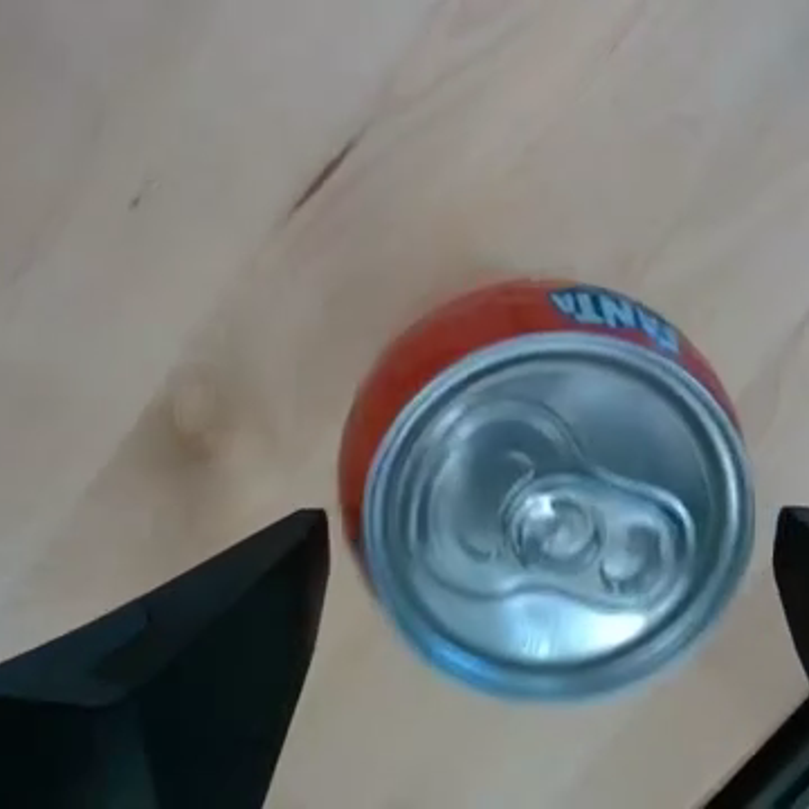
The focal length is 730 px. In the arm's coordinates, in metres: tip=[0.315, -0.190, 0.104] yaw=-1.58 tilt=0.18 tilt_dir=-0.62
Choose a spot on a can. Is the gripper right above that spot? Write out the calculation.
Can: pixel (544, 482)
Going straight down, the gripper lands at: (533, 524)
Gap right in the picture ~ 0.002 m
Gap up in the picture ~ 0.007 m
Picture right, in the arm's axes = (cos(yaw), sin(yaw)) = (cos(-1.58), sin(-1.58)) = (-0.009, -1.000)
Picture up, in the arm's axes = (-sin(yaw), cos(yaw)) = (1.000, -0.009)
Move = gap right * picture right + gap up * picture up = 0.002 * (-0.009, -1.000) + 0.007 * (1.000, -0.009) = (0.007, -0.002) m
Target = tip + move = (0.315, -0.190) + (0.007, -0.002) = (0.322, -0.192) m
Distance to move = sqrt(0.007**2 + (-0.002)**2) = 0.007 m
Lined up (within 0.02 m)? 0.007 < 0.02, so yes
